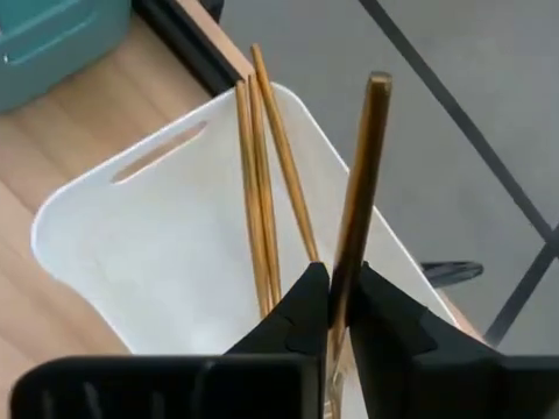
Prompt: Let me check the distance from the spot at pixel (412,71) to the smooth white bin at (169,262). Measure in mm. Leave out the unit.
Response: 1406

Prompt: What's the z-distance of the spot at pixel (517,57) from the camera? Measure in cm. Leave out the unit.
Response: 159.8

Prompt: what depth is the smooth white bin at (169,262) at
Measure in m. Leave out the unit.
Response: 0.240

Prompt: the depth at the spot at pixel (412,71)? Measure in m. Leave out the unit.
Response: 1.397

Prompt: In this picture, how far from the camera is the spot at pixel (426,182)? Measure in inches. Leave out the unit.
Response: 52.8

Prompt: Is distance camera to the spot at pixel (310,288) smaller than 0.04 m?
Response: no

